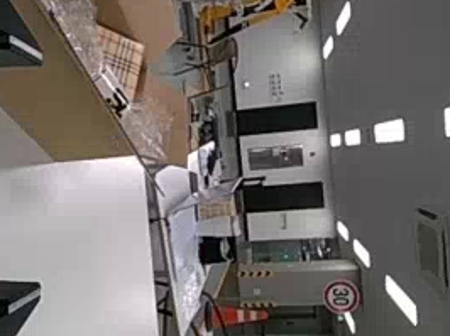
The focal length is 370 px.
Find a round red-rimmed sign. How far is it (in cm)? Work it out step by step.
Location: (342, 294)
Endpoints: (325, 297), (359, 297)
Size in pixels = 359 - 325 = 34 px
Physical size ≈ 44.1 cm
Depth = focal length * physical size / size in pixels = 370 * 44.1 / 34 = 479.9 cm
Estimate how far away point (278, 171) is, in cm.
1092.0
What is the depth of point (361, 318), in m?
8.041
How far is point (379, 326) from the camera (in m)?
6.493
